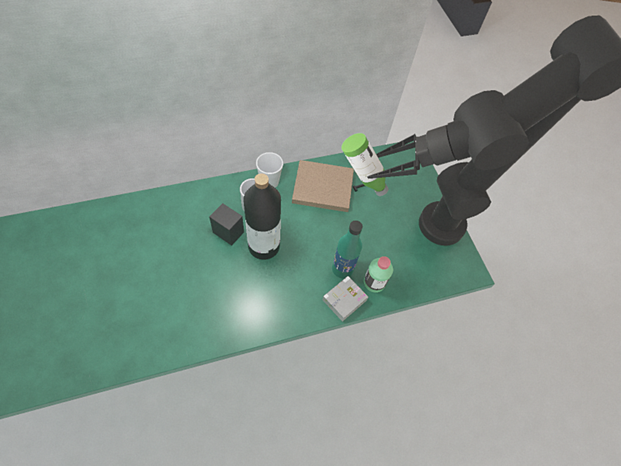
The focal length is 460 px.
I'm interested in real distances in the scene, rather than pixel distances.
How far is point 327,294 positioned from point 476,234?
1.407 metres

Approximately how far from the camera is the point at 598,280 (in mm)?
2244

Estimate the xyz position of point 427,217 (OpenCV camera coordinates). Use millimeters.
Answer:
(336, -46, 1310)

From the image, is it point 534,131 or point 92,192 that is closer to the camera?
point 534,131

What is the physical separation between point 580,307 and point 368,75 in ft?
5.122

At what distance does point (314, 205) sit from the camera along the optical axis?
1.333 metres

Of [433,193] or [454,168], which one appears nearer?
[454,168]

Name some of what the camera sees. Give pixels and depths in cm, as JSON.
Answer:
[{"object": "box", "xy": [345, 298], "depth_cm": 117.5}, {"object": "bottle", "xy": [348, 251], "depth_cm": 110.7}]

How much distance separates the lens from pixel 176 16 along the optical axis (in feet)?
3.618

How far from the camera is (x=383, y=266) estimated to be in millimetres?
1122

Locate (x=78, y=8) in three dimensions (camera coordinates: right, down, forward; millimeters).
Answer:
(-521, -501, 1021)

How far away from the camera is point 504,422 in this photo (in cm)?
188.3

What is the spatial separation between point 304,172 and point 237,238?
0.292 meters

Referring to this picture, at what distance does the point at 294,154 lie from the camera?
5.575ft

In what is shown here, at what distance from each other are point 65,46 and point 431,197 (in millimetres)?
1053

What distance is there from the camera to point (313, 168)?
54.36 inches

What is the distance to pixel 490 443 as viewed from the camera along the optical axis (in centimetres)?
184.0

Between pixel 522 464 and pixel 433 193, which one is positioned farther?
pixel 522 464
